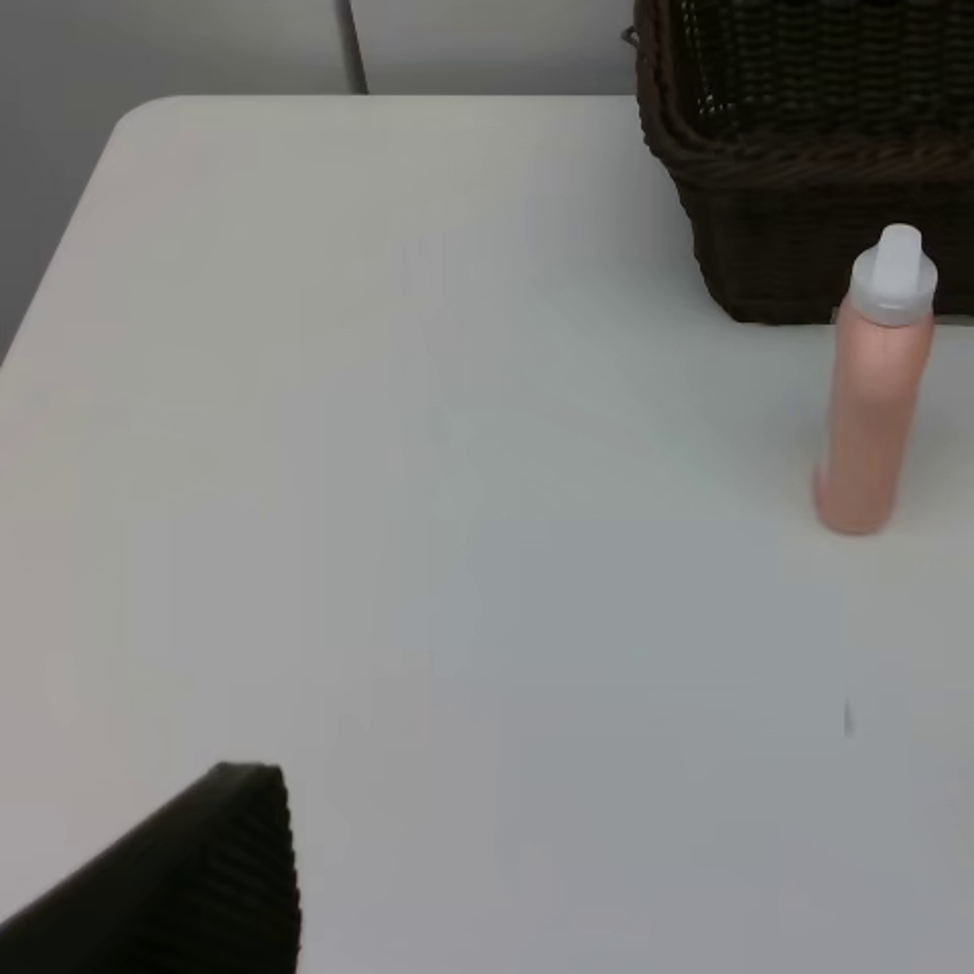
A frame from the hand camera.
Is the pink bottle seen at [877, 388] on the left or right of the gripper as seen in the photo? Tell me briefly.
Easy: right.
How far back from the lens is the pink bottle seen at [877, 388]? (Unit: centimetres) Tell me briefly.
Roughly 40.8 cm from the viewpoint.
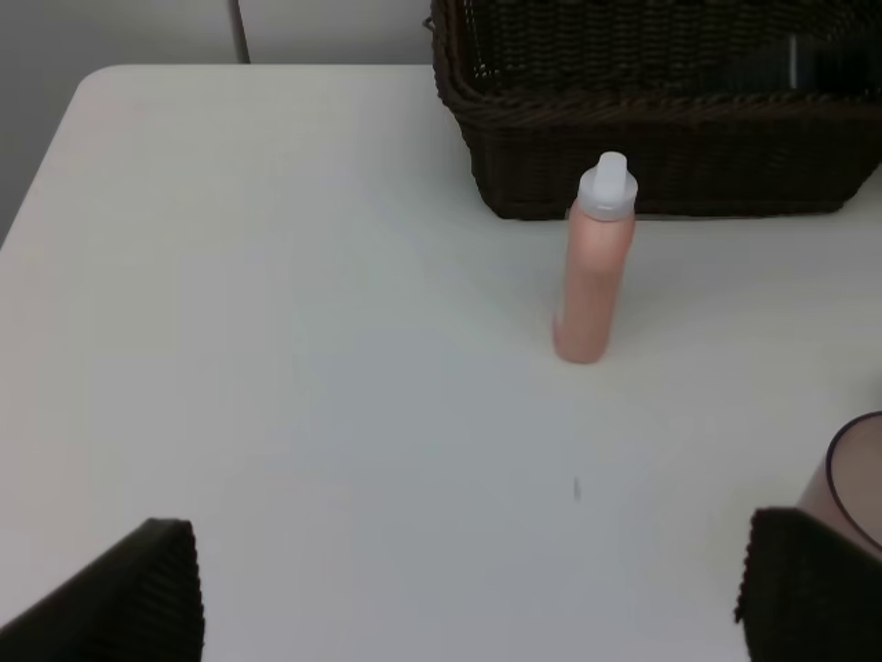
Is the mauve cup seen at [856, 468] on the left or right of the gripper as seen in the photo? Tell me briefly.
Easy: right.
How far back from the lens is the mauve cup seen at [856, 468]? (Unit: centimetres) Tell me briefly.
Roughly 32.5 cm from the viewpoint.
